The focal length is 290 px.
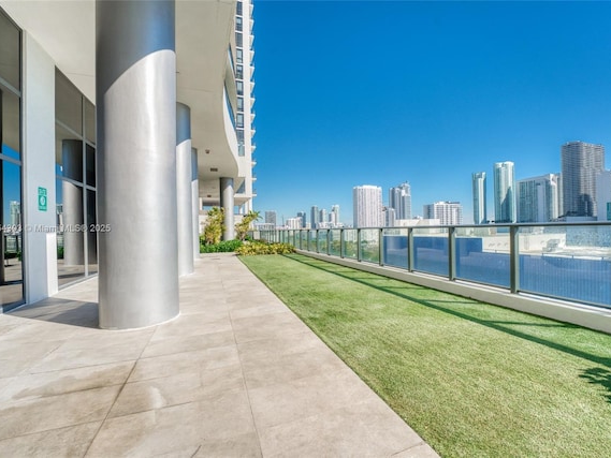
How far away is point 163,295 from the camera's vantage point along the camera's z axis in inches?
179

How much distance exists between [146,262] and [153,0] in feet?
12.9

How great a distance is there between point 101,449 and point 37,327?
12.2 feet

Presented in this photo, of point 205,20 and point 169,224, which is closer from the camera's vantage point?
point 169,224

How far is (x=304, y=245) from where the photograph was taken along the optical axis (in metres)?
15.1

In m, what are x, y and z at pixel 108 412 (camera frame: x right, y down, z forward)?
(-1.51, 1.42, 2.30)

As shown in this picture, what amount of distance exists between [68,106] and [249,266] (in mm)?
7041

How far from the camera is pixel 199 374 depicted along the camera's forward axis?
2.85 meters

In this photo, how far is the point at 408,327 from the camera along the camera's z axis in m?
3.91

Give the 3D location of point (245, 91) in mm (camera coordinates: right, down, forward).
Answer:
(-6246, -14411, 30715)

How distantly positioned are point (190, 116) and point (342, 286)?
8.22 meters

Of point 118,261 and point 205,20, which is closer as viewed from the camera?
point 118,261

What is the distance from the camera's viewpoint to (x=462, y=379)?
2.56 meters

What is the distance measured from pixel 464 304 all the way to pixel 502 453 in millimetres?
3649

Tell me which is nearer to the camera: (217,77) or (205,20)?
(205,20)

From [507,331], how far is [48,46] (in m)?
9.94

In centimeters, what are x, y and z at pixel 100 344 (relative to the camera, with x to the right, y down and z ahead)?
(-255, 145, 373)

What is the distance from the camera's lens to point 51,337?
13.2ft

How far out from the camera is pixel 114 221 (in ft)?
13.9

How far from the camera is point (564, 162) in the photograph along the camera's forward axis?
29.8 meters

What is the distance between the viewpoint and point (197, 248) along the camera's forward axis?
40.0 feet

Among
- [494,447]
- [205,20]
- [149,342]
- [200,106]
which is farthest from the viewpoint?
[200,106]

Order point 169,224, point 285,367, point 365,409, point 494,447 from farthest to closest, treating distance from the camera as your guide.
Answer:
point 169,224, point 285,367, point 365,409, point 494,447
